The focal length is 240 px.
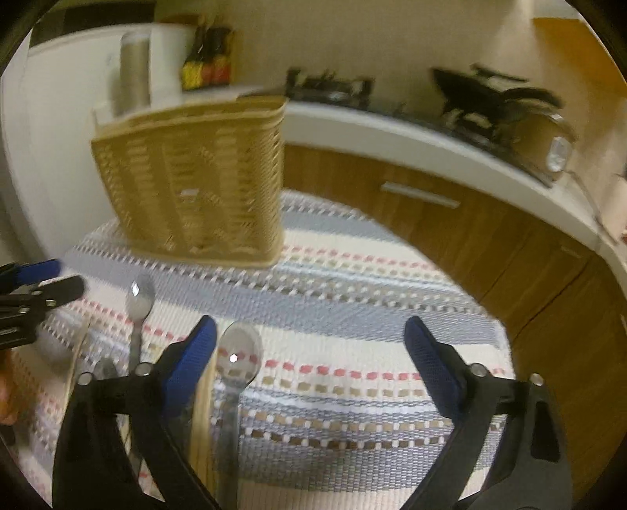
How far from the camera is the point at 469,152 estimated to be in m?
0.302

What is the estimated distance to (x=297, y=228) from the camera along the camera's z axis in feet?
0.899

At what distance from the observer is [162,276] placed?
21.1cm

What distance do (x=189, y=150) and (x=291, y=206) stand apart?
0.565 feet

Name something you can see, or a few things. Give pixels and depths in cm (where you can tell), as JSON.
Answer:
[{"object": "striped cloth", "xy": [353, 314], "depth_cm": 20.1}, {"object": "white counter", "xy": [431, 137], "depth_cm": 30.7}, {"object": "steel canister", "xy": [135, 71]}]

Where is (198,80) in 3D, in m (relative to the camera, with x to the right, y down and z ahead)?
(-0.339, -0.520, 0.521)

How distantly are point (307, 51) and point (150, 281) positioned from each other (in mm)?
870

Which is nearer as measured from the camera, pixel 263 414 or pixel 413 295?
pixel 263 414

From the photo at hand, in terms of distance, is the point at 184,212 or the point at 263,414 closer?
the point at 263,414

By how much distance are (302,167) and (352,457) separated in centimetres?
37.2

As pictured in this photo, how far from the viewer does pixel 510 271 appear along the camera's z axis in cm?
43.5

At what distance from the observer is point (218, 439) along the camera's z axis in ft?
0.391

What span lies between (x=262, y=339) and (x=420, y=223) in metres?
0.350

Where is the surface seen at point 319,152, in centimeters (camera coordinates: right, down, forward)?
(1.0, -15.4, 34.0)

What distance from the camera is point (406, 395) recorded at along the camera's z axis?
151mm

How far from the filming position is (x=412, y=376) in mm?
163

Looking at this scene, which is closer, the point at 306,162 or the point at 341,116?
the point at 341,116

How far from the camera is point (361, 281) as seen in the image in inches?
8.96
